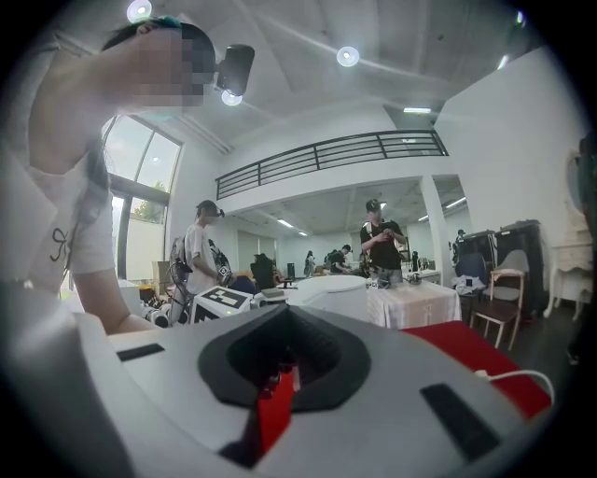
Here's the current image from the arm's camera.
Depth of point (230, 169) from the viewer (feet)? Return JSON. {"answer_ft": 13}
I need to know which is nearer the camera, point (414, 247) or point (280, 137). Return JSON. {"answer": "point (280, 137)"}
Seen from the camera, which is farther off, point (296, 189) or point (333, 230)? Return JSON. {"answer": "point (333, 230)"}
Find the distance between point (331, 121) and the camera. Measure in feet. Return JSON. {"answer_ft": 10}
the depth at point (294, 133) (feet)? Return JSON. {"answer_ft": 11}
